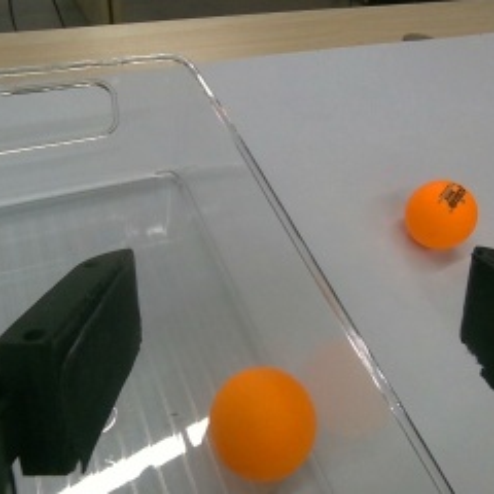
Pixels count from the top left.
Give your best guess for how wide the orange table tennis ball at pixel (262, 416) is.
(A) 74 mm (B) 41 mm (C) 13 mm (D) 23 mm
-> B
